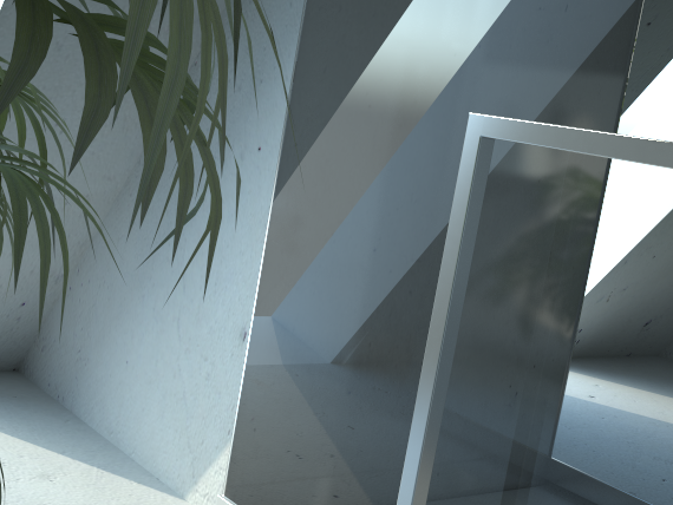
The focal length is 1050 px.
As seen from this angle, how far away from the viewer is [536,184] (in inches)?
58.8

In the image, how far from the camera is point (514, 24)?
1.54 meters

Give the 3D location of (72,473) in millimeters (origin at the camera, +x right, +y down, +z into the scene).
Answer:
(-551, 462, 2184)

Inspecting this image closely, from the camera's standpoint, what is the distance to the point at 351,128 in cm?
181

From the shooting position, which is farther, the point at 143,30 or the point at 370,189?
the point at 370,189

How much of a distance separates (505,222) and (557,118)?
0.17 m

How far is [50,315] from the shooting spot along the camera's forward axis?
2.69 metres

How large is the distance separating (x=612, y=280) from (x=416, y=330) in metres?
0.37

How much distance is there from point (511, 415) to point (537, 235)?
0.26 metres

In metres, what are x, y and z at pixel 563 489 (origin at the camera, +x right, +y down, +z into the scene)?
(0.31, 0.32, 1.43)

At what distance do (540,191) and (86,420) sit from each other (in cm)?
144

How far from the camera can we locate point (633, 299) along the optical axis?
4.47ft

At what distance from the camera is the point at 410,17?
5.61 feet

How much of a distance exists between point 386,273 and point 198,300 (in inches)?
22.4

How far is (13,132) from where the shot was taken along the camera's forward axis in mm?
2161

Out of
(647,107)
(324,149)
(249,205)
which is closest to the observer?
(647,107)

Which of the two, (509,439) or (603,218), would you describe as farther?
(509,439)

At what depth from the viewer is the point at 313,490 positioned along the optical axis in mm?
1842

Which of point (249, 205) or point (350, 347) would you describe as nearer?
point (350, 347)

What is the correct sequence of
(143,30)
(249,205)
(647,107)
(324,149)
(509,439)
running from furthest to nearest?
(249,205)
(324,149)
(509,439)
(647,107)
(143,30)

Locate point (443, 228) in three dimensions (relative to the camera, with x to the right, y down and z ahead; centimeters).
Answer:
(17, -4, 163)

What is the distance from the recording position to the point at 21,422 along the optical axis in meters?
2.43

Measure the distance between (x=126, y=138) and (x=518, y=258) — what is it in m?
1.11
